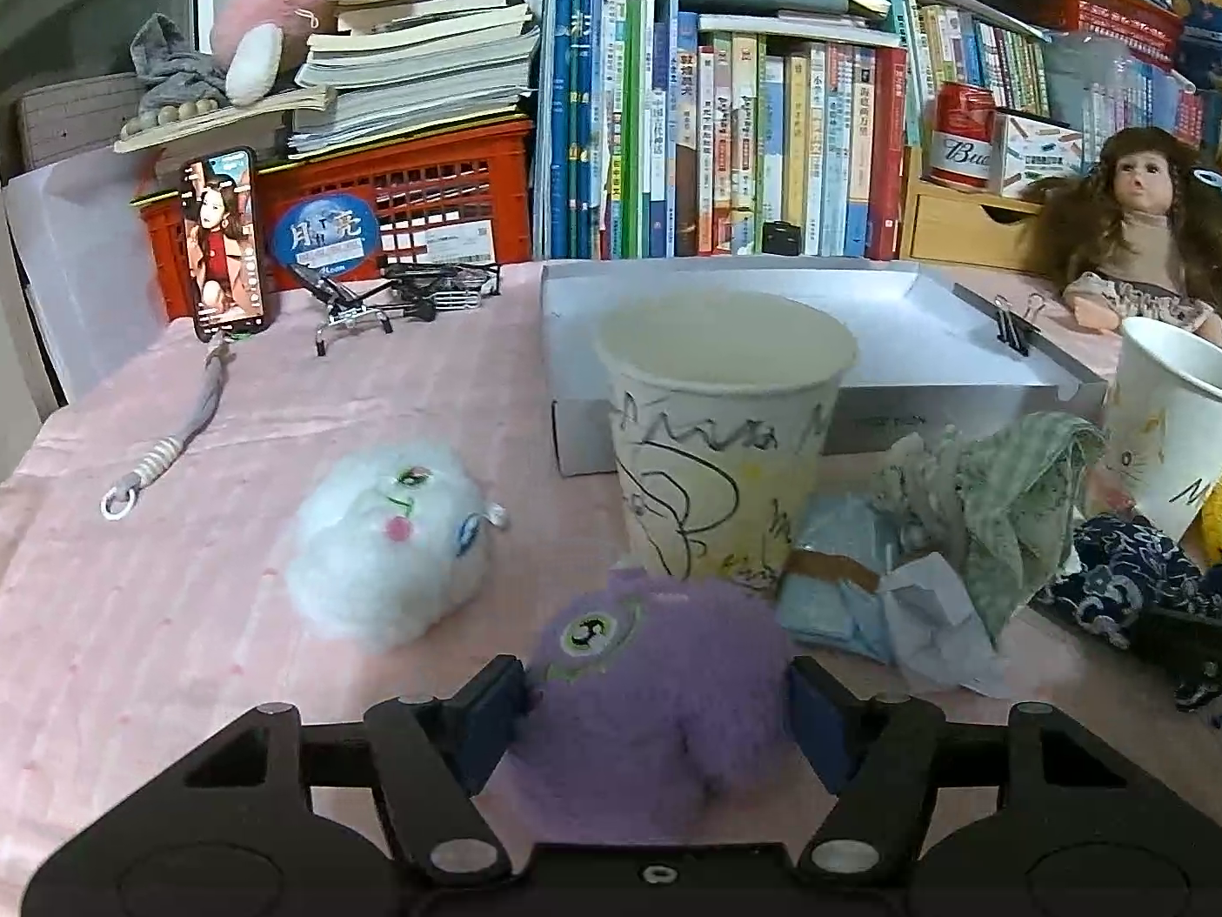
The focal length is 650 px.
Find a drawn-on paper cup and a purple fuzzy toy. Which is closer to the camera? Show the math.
Drawn-on paper cup: at (698, 455), depth ≈ 16.5 cm
Purple fuzzy toy: at (660, 686), depth ≈ 12.4 cm
Compare the depths: 12.4 < 16.5
Closer to the camera: purple fuzzy toy
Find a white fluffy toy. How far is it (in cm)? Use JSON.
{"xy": [390, 533], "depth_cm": 18.1}
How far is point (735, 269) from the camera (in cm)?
44.8
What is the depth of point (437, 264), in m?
0.468
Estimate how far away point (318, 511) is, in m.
0.193
